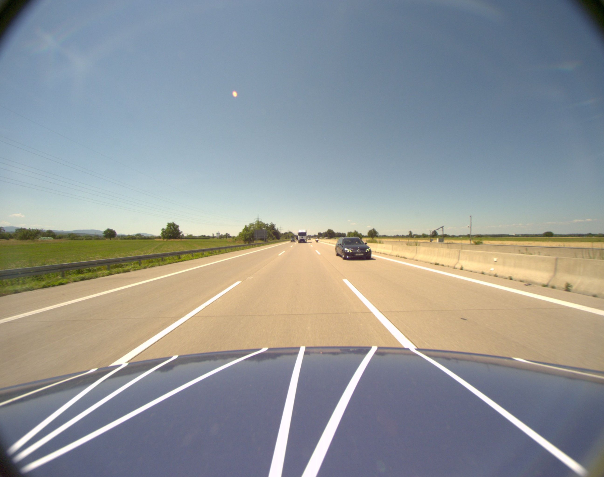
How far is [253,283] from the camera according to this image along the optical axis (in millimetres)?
7818

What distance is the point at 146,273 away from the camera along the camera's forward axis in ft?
36.9

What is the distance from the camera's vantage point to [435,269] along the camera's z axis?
1000cm

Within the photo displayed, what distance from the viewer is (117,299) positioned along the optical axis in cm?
624

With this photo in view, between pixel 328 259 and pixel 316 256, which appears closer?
pixel 328 259

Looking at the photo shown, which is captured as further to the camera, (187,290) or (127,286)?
(127,286)

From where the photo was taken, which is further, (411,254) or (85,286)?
(411,254)

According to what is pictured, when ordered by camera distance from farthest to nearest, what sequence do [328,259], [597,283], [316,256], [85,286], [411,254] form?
1. [316,256]
2. [328,259]
3. [411,254]
4. [85,286]
5. [597,283]

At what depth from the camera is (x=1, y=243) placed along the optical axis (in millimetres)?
54194

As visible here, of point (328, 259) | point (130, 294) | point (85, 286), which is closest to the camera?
point (130, 294)

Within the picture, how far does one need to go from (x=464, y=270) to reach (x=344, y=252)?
8.86 m

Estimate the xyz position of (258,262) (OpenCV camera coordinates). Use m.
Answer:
(-3.08, 1.50, 14.60)

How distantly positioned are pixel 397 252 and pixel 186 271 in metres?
13.7

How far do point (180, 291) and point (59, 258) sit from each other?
117 feet

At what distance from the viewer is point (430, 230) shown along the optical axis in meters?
51.3

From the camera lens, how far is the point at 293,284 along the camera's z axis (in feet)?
25.0

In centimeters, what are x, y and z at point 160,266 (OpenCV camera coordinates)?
(-912, 166, 1358)

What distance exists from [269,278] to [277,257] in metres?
9.46

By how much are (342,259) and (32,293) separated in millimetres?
14598

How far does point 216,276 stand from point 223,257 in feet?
36.9

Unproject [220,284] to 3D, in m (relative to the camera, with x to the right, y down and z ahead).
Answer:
(-3.09, 1.61, 7.96)

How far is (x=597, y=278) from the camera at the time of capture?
15.9 feet

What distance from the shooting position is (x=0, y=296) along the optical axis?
21.6ft
